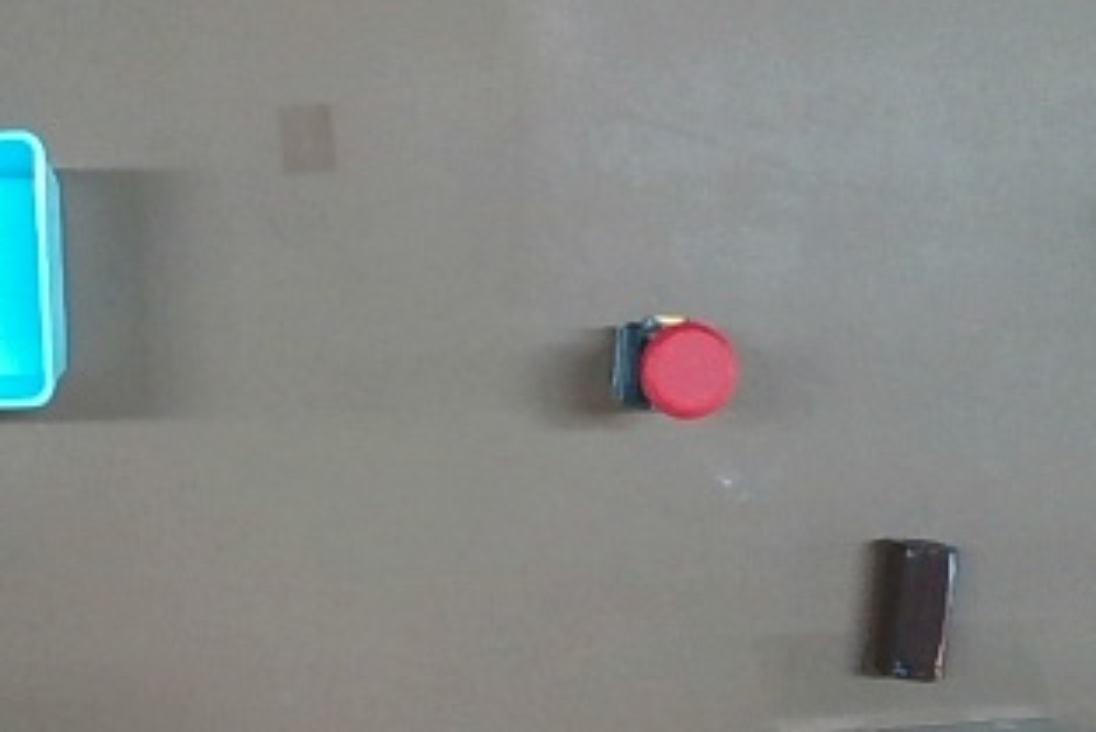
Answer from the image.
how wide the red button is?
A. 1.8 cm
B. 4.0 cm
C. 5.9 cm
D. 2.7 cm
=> B. 4.0 cm
